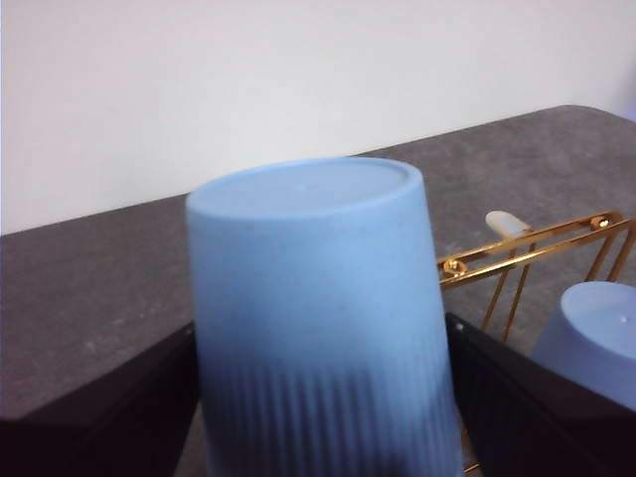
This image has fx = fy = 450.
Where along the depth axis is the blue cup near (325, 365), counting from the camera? 3.6 in
